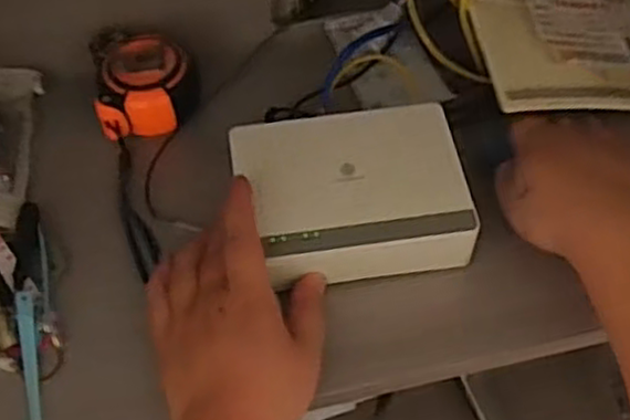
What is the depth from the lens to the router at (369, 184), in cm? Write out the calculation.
Opposite edges: (254, 208), (468, 183)
Actual span across the line of sight: about 13.5 cm
Span in the image = sqrt((468 - 254)^2 + (208 - 183)^2) = 215 px
Focal length: about 780 px
Distance = focal length * actual span / span in the image = 780 * 13.5 / 215 = 49.0 cm
